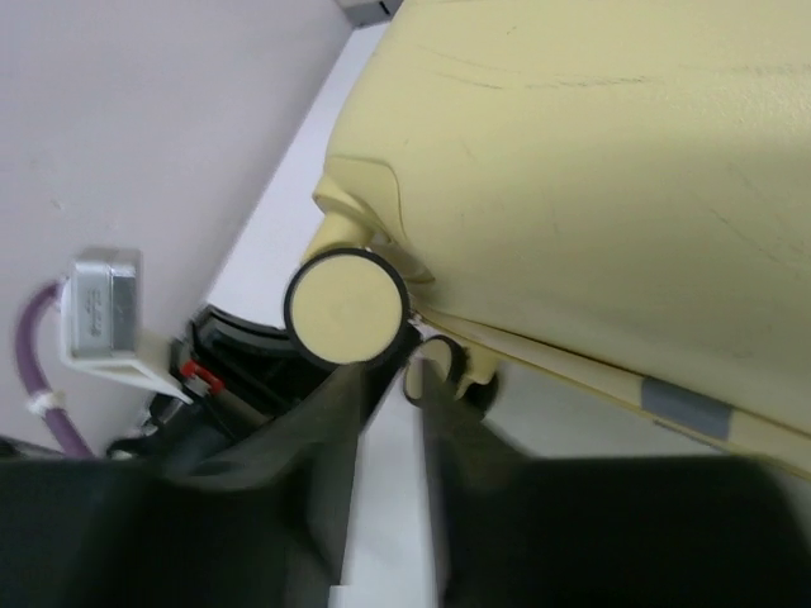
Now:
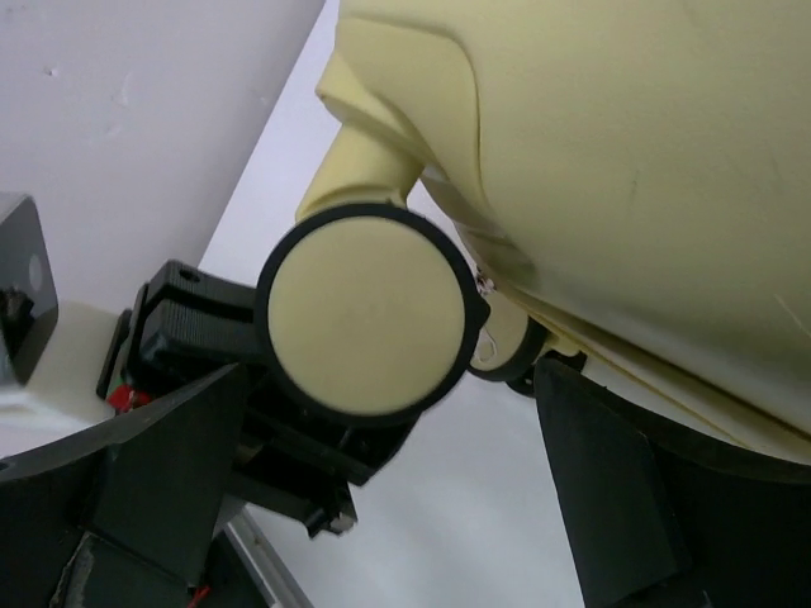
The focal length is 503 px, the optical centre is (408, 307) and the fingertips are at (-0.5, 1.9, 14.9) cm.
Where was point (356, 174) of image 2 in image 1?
[337, 236]
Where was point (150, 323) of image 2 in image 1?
[205, 330]
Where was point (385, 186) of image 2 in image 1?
[353, 242]
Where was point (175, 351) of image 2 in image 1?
[224, 341]
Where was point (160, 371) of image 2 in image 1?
[213, 354]
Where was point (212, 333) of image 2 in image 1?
[243, 336]
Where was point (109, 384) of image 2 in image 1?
[178, 364]
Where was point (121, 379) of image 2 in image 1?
[190, 358]
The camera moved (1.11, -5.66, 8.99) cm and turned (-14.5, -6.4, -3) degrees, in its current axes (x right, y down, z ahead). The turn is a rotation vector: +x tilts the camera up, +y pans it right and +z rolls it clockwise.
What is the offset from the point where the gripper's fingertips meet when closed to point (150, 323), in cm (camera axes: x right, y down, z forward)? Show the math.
Same point in image 1: (205, 330)
Lens distortion: small
Without the rotation = (205, 330) rotated by (14.5, 6.4, 3) degrees = (267, 193)
Parallax in y = 193 - 323 = -130 px
Pixels from centre = 193 - 307 = -114 px
Depth = (focal length × move down - pixels from centre × move ahead) / parallax = (503 × (-5.66) - (-114) × 8.99) / (-130) = (-2846.98 - (-1024.86)) / (-130) = -1822.12 / (-130) = 14.0 cm
Right of the camera = (x - centre x) × depth / focal length = (150 - 408) × 14.0 / 503 = -7.2 cm
Down from the camera = (y - centre y) × depth / focal length = (323 - 307) × 14.0 / 503 = 0.4 cm
Offset = (right, down, depth) - fingertips = (-7.2, 0.4, 14.0) - (-0.5, 1.9, 14.9) = (-6.7, -1.5, -0.9) cm
If I closed now, would that point be between the fingertips? no
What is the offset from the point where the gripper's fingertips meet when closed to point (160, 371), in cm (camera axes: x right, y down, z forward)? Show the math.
Same point in image 1: (213, 354)
Lens distortion: small
Without the rotation = (213, 354) rotated by (14.5, 6.4, 3) degrees = (275, 218)
Parallax in y = 218 - 371 = -153 px
Pixels from centre = 218 - 307 = -89 px
Depth = (focal length × move down - pixels from centre × move ahead) / parallax = (503 × (-5.66) - (-89) × 8.99) / (-153) = (-2846.98 - (-800.11)) / (-153) = -2046.87 / (-153) = 13.4 cm
Right of the camera = (x - centre x) × depth / focal length = (160 - 408) × 13.4 / 503 = -6.6 cm
Down from the camera = (y - centre y) × depth / focal length = (371 - 307) × 13.4 / 503 = 1.7 cm
Offset = (right, down, depth) - fingertips = (-6.6, 1.7, 13.4) - (-0.5, 1.9, 14.9) = (-6.1, -0.2, -1.5) cm
If I closed now, would that point be between the fingertips? no
